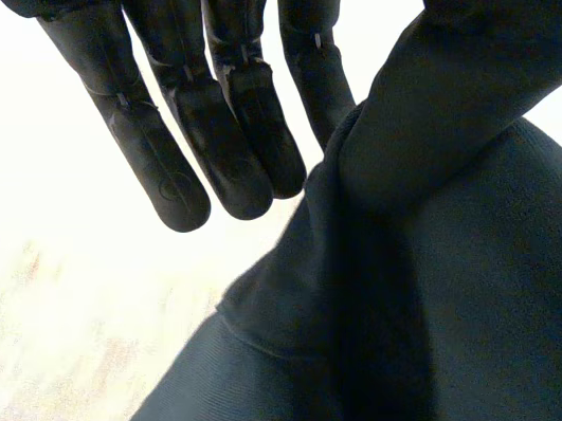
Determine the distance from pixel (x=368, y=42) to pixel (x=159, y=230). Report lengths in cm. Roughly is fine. ~46 centimeters
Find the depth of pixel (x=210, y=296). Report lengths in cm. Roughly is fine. Somewhere near 54 centimeters.
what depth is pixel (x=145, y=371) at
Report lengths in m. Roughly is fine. Roughly 0.50 meters from the viewpoint.
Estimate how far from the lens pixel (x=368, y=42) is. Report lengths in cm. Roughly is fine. Maybe 70 centimeters.
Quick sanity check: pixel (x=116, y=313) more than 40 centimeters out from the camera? yes
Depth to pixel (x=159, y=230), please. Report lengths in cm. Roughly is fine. Estimated at 54 centimeters.
